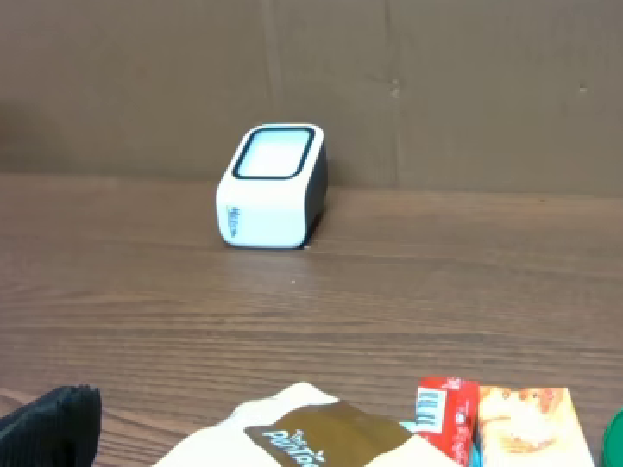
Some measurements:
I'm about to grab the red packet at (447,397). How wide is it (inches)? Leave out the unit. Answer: 1.2
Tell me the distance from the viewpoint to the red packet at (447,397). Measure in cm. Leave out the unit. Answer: 30.5
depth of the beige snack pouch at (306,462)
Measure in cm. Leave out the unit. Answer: 27.0
